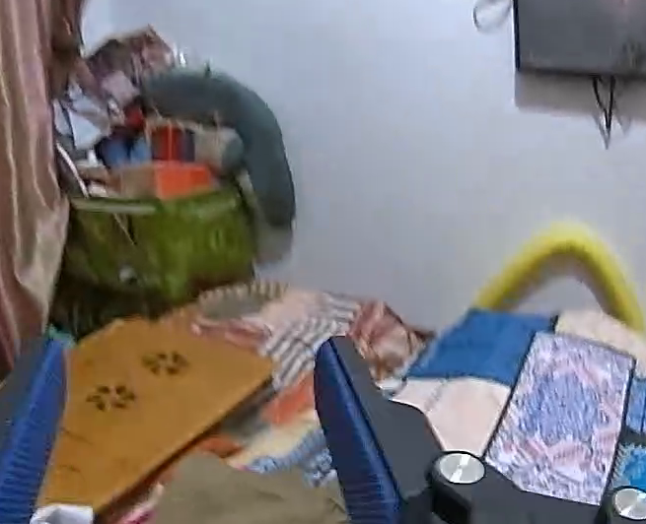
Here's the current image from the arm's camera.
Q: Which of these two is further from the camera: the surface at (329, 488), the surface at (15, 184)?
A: The surface at (15, 184)
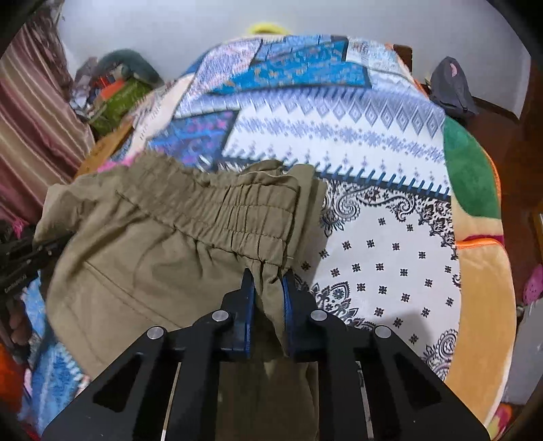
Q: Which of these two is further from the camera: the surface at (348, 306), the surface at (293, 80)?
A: The surface at (293, 80)
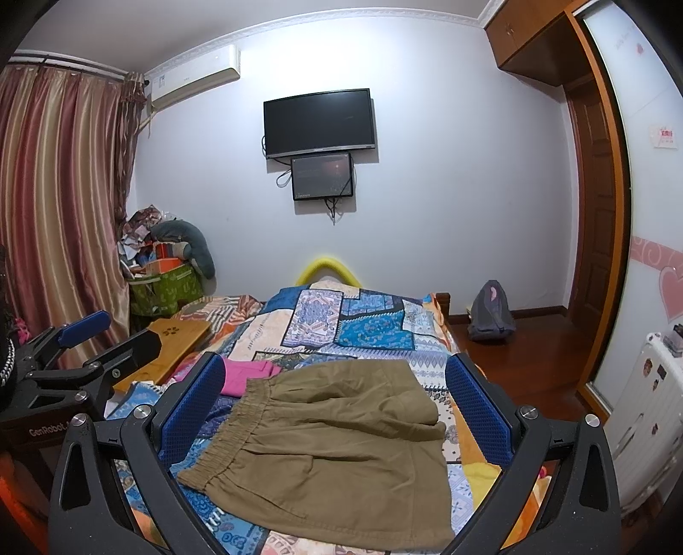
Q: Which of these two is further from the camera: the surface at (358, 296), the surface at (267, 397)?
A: The surface at (358, 296)
